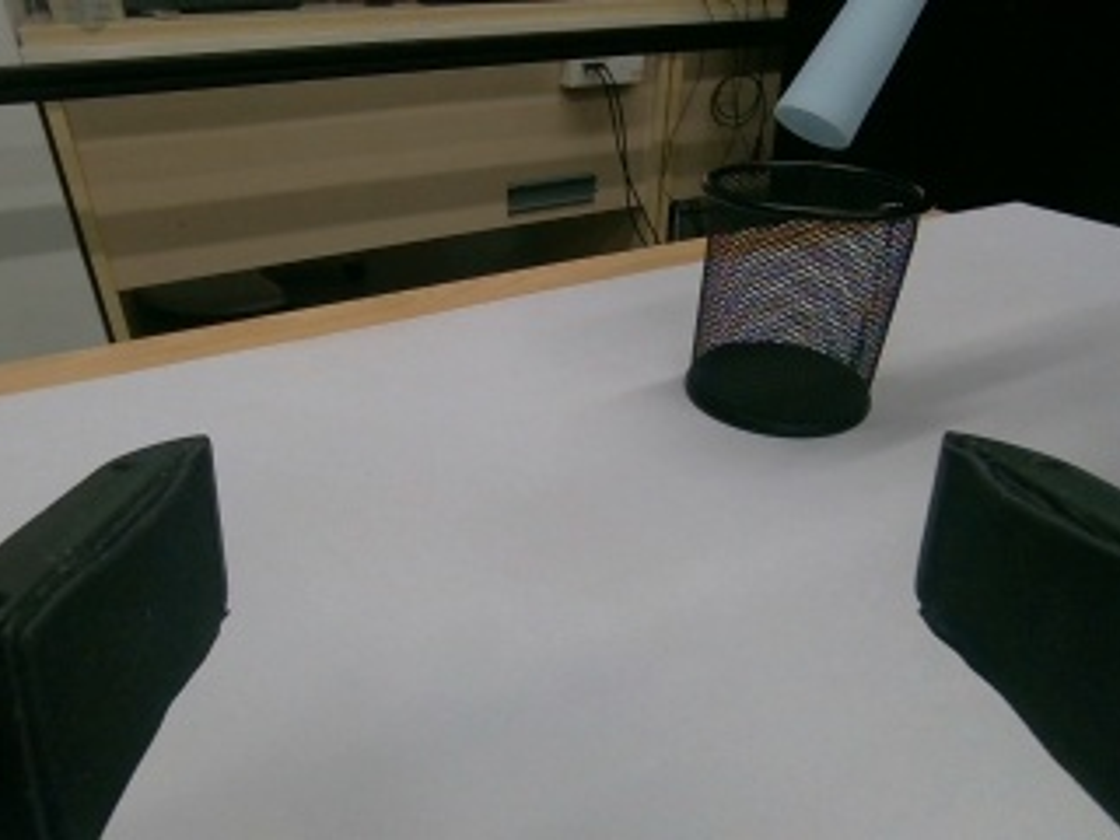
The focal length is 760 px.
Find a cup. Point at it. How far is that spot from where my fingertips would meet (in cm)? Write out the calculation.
Where the fingertips would meet: at (552, 469), depth: about 11.4 cm
Cup: at (813, 222), depth: about 27.9 cm
Forward = object depth - fingertip depth = 27.9 - 11.4 = 16.5 cm
Right of the fingertips: about 11.0 cm
Down from the fingertips: about -8.0 cm
Distance = sqrt(forward^2 + right^2 + down^2) = sqrt(16.5^2 + 11.0^2 + (-8.0)^2) = 21.4 cm
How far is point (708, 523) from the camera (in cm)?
27.6
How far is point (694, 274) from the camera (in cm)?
49.5
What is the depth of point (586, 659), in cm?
22.2
